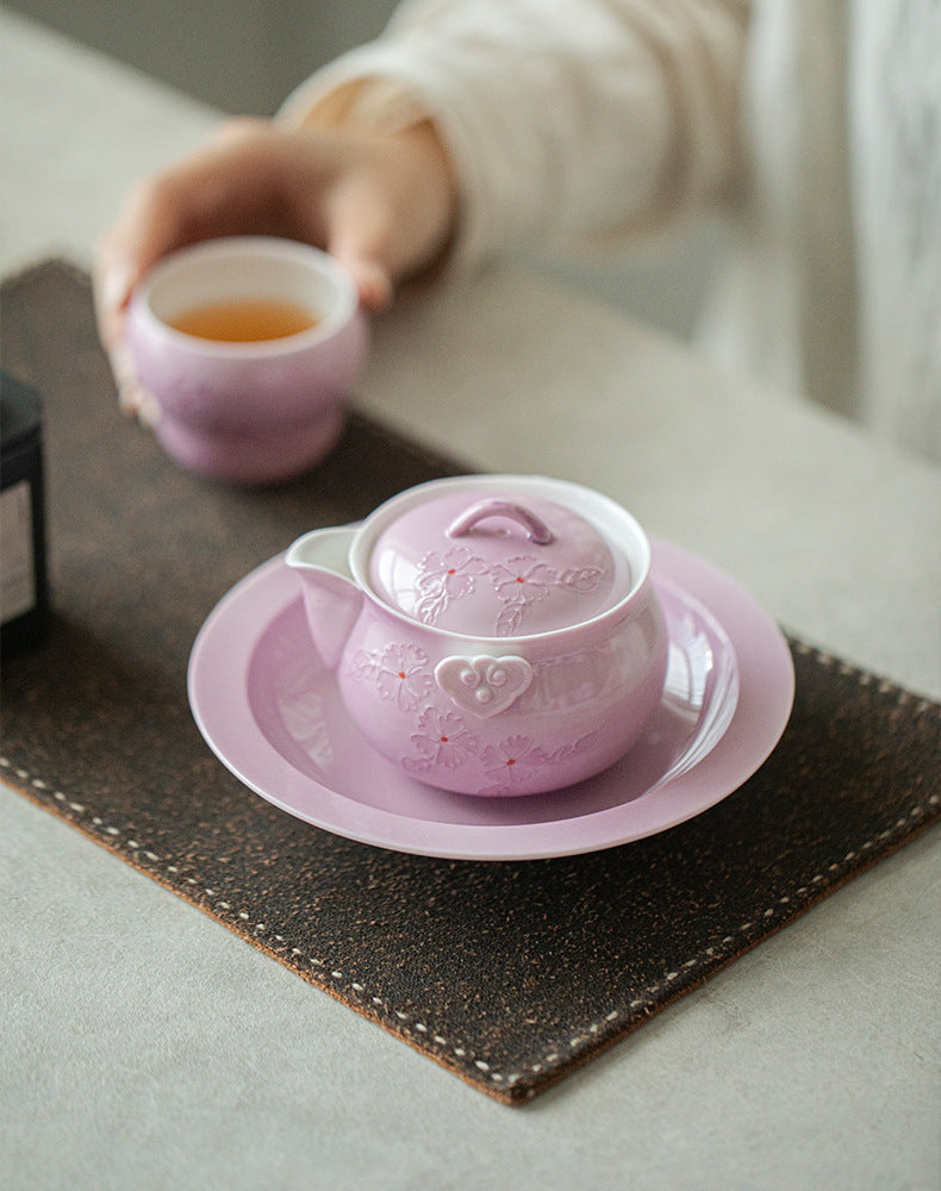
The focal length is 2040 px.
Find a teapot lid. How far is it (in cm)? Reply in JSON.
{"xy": [499, 555], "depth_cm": 49.5}
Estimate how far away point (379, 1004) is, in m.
0.484
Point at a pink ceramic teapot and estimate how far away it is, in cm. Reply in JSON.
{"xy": [491, 629], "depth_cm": 48.7}
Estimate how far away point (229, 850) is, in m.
0.521
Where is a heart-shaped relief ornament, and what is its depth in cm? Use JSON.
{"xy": [484, 683], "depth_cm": 48.4}
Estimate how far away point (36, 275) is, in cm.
75.8
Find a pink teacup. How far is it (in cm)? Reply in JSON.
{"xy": [247, 375], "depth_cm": 62.8}
